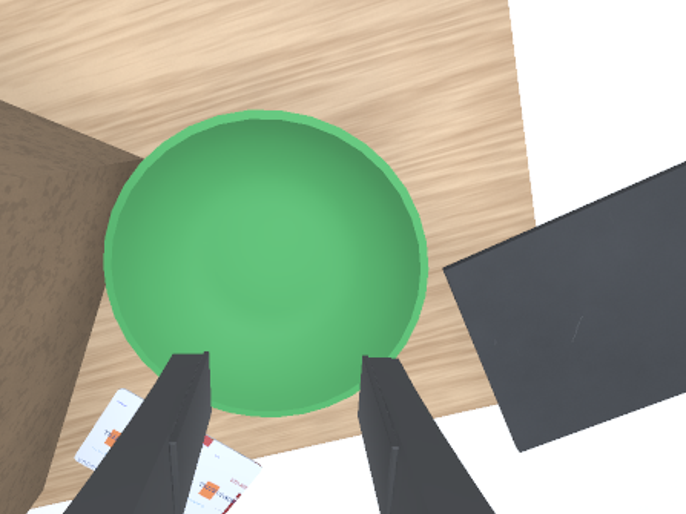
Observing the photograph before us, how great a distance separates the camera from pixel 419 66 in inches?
6.48

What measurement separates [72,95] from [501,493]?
286 millimetres

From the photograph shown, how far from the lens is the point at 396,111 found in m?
0.168

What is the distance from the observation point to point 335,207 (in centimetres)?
17.1

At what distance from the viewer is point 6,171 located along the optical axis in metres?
0.085

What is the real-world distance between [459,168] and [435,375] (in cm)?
10.0

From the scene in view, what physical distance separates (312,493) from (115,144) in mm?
203

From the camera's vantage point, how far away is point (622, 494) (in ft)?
0.797

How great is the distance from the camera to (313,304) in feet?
0.607

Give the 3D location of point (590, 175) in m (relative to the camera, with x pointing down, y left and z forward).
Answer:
(-0.035, -0.103, 0.187)

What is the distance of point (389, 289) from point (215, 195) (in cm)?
8.2

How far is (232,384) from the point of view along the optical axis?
17.3 centimetres

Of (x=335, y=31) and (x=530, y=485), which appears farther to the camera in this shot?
(x=530, y=485)

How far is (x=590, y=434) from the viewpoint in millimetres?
229

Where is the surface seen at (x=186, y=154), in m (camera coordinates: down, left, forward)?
(-0.038, 0.058, 0.142)

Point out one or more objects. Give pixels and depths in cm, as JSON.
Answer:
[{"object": "bowl", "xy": [266, 260], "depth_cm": 17.6}, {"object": "tile", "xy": [600, 309], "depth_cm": 20.2}, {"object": "card", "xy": [214, 468], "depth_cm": 21.0}]

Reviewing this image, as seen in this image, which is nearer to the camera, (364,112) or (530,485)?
(364,112)
